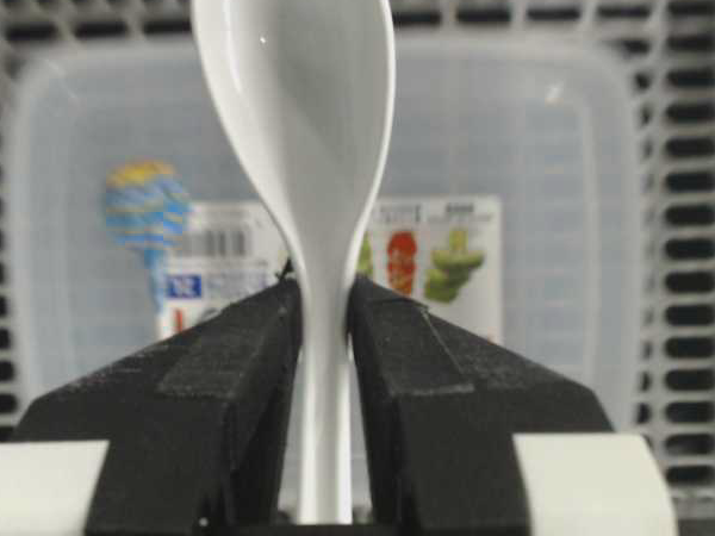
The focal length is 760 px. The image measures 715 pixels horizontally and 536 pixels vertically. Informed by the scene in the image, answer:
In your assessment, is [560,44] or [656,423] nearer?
[560,44]

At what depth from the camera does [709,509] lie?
1.132 feet

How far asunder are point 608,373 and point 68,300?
0.606ft

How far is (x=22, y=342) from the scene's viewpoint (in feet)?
0.83

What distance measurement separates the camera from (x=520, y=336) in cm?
25.7

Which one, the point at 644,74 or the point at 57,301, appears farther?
the point at 644,74

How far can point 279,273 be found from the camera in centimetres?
25.0

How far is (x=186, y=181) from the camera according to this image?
249 mm

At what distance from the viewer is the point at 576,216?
0.834ft

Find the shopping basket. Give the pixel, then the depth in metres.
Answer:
[675,220], 0.338 metres

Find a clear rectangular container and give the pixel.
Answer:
[546, 150]

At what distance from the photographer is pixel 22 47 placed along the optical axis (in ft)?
1.07

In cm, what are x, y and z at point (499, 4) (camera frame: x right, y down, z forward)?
(6.1, -11.3, 32.6)

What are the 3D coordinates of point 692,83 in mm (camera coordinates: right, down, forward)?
(147, -81, 333)

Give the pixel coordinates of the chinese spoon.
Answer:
(306, 113)

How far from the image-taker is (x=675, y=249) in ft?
1.11

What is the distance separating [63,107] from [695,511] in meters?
0.31

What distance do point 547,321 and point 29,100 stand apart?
0.613 ft

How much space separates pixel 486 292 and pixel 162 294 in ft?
0.35
